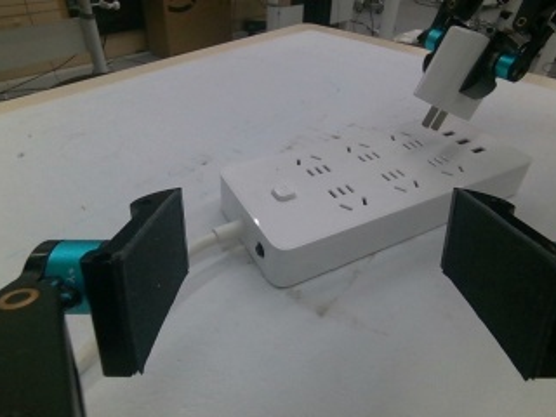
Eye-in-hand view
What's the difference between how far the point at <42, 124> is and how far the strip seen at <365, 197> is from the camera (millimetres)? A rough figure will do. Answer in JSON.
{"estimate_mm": 122}
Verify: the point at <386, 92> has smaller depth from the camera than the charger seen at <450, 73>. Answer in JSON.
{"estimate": false}
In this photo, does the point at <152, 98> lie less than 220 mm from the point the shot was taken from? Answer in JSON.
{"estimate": false}
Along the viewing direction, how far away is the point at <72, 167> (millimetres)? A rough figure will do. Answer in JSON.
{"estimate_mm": 294}
